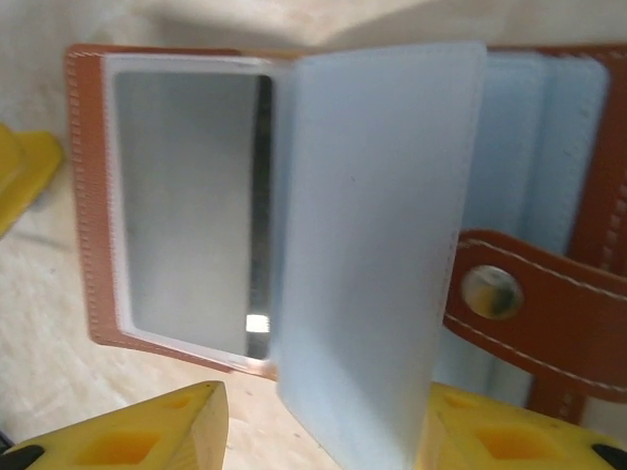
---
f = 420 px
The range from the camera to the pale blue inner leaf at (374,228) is 0.086 metres.
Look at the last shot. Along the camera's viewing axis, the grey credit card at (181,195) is 0.129 metres out.
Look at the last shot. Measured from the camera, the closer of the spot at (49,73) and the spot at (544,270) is the spot at (544,270).
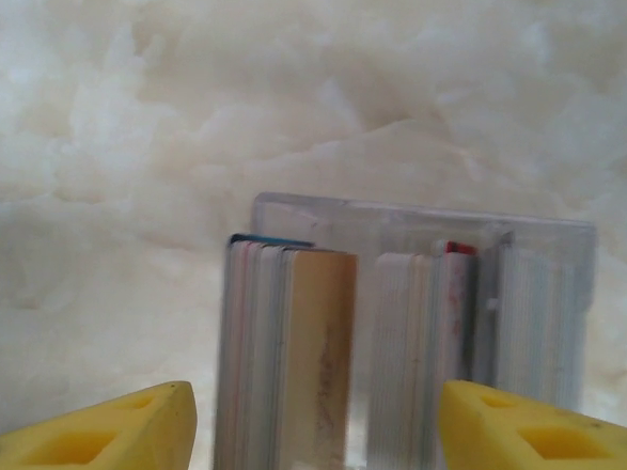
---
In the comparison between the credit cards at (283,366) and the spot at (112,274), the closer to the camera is the credit cards at (283,366).
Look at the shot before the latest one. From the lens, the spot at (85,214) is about 0.142 metres away.
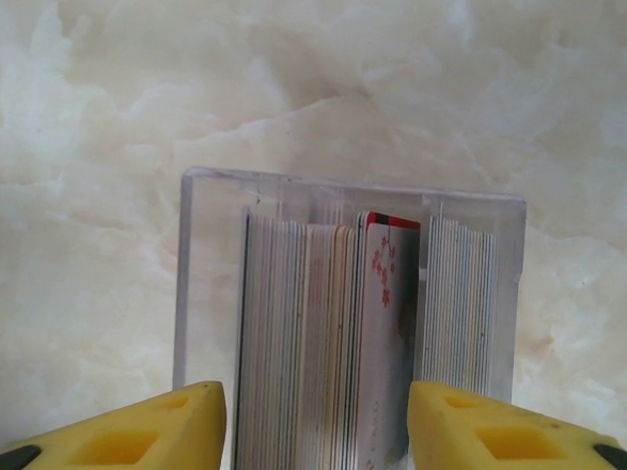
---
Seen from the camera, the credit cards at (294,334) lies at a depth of 0.095 metres.
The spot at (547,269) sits 0.176 metres from the camera.
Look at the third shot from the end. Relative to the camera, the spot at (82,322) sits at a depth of 0.235 metres.
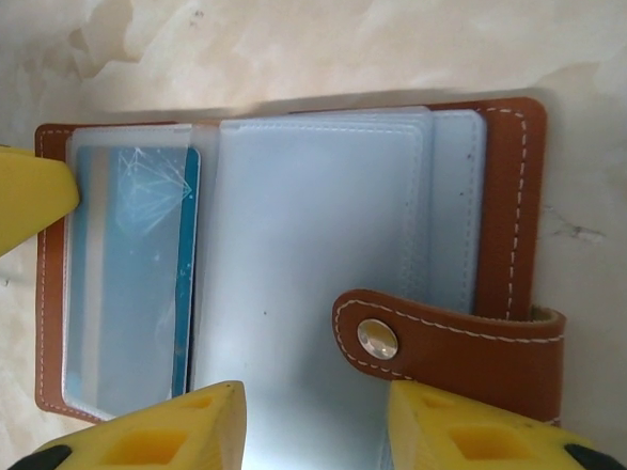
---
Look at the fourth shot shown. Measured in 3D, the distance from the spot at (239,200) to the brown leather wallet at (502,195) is 0.061 metres.
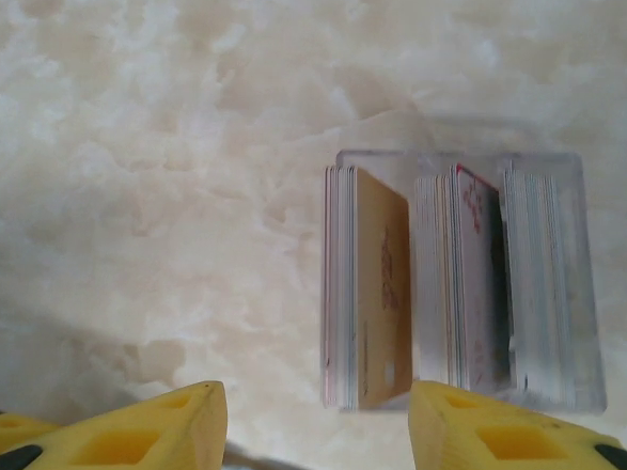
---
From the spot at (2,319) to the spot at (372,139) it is 0.256 metres.
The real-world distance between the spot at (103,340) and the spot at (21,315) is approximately 0.062 metres.
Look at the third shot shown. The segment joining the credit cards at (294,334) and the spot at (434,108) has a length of 0.122 metres.
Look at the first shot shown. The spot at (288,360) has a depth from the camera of 0.118 metres.
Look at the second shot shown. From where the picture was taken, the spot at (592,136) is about 0.172 metres away.
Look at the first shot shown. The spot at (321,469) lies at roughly 0.143 metres from the camera.
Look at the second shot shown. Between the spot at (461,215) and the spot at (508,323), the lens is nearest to the spot at (508,323).
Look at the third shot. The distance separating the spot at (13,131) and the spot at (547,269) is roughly 0.225 metres.
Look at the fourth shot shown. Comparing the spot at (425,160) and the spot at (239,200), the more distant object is the spot at (239,200).
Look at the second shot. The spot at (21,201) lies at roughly 0.163 metres from the camera.
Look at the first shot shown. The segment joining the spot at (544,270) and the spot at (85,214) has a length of 0.137 metres.
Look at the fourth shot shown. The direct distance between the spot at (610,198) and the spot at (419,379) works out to 0.050 metres.
